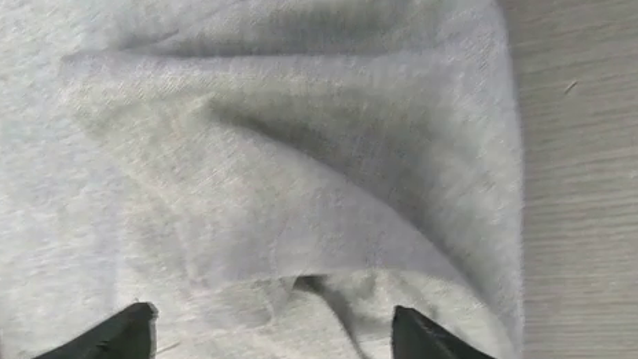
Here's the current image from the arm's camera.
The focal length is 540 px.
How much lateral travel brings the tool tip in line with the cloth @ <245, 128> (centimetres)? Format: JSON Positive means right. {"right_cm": -1.1}
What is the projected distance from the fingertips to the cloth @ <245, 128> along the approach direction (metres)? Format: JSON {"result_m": 0.093}
